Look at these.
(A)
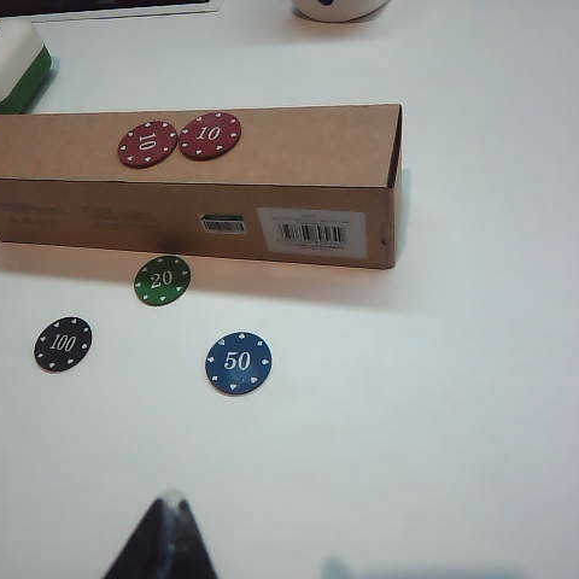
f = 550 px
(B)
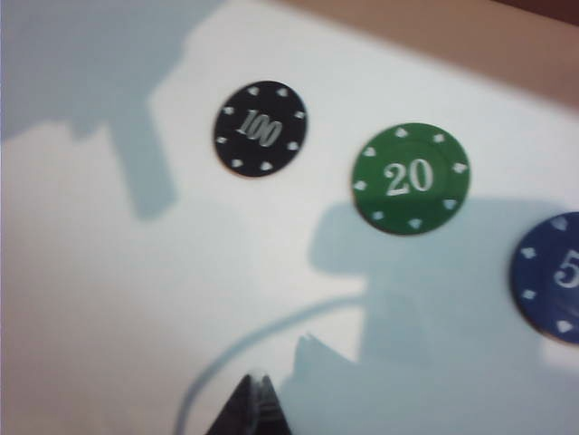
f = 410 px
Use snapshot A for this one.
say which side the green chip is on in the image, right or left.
left

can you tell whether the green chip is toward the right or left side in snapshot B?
right

